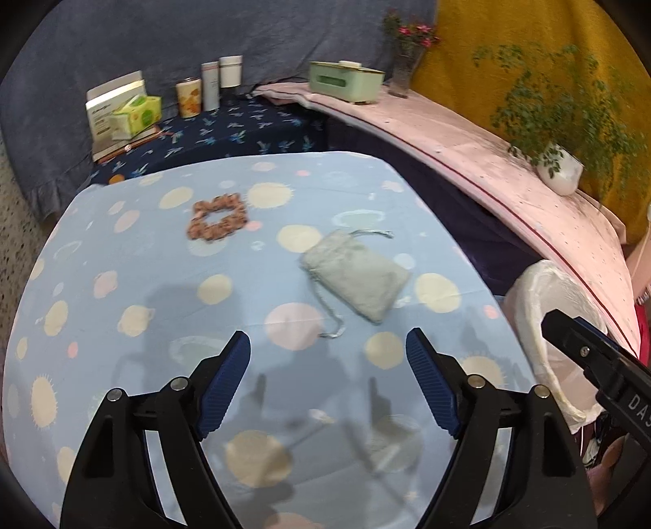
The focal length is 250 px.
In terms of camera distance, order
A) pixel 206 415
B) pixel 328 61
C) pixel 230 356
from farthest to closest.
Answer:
1. pixel 328 61
2. pixel 230 356
3. pixel 206 415

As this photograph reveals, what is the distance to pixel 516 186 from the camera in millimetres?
420

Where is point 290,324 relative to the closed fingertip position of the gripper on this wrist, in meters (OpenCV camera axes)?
(-0.030, 0.016, 0.075)

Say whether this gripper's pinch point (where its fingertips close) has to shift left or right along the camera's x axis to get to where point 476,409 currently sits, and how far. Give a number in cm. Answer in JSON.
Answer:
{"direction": "right", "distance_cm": 4.6}

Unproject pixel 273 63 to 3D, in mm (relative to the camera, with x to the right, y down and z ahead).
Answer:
(-205, -777, 721)

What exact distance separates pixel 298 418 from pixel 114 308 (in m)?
0.21

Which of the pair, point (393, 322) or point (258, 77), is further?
point (258, 77)

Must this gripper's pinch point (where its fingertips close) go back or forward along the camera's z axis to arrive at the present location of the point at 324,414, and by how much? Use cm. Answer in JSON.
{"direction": "forward", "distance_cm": 2.9}

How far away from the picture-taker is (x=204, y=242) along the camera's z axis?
10.03 inches

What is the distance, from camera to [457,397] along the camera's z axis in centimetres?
6.4

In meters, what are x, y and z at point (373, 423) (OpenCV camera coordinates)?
(0.035, 0.119, 0.157)

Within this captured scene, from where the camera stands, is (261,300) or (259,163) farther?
(259,163)

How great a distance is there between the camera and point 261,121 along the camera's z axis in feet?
2.05

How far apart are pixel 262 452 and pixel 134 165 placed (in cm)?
61.0

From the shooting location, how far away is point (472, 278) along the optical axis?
0.26 metres

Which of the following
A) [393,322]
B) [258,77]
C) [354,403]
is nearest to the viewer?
[354,403]

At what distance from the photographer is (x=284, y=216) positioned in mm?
295

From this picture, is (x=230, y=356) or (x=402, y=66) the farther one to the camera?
(x=402, y=66)

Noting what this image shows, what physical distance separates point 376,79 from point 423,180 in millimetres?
329

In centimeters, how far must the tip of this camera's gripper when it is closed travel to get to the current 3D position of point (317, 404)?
7.6

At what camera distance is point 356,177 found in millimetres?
381

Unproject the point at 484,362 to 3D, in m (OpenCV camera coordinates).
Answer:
(0.152, 0.095, 0.193)

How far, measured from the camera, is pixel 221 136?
53.2cm

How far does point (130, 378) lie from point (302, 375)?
152 mm

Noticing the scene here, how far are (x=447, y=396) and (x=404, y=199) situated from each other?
1.085 ft

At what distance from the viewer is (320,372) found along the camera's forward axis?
18.0 centimetres

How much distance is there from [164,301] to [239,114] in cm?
71.5
